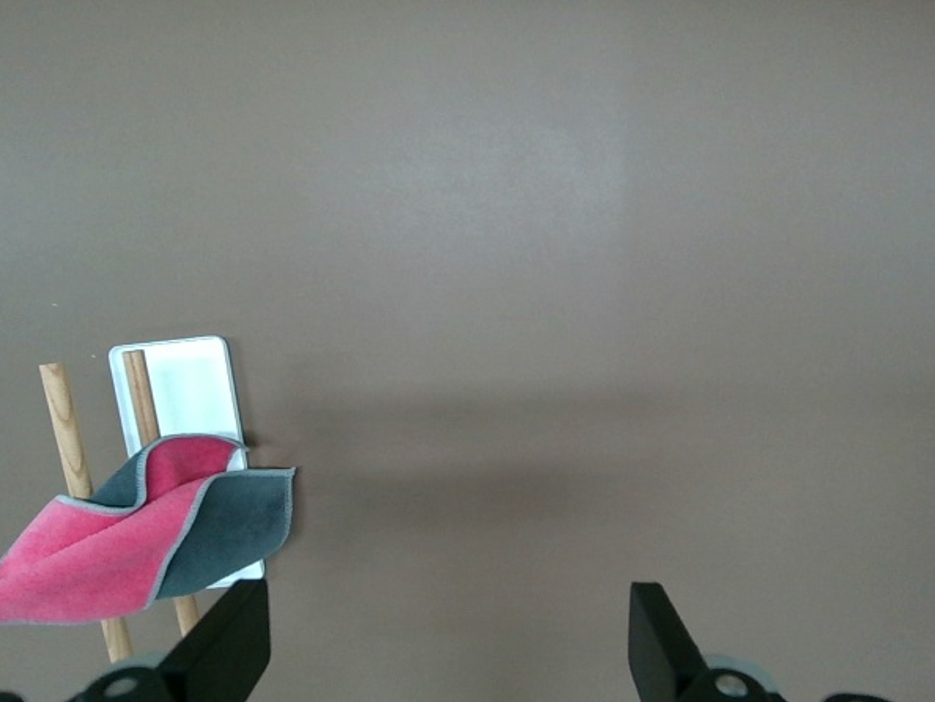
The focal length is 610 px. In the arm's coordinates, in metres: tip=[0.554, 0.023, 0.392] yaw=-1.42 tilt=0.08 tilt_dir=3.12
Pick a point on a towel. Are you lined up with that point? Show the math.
Towel: at (177, 521)
Going straight down, the gripper lands at: (486, 353)
Gap right in the picture ≈ -0.233 m
Gap up in the picture ≈ -0.105 m
Picture right, in the arm's axes = (cos(yaw), sin(yaw)) = (cos(-1.42), sin(-1.42)) = (0.150, -0.989)
Picture up, in the arm's axes = (-sin(yaw), cos(yaw)) = (0.989, 0.150)
Move = gap right * picture right + gap up * picture up = -0.233 * (0.150, -0.989) + (-0.105) * (0.989, 0.150) = (-0.139, 0.215) m
New position = tip + move = (0.554, 0.023) + (-0.139, 0.215) = (0.415, 0.238) m
Length of the move = sqrt((-0.139)^2 + 0.215^2) = 0.256 m
Lined up (within 0.02 m)? 0.256 >= 0.02, so no
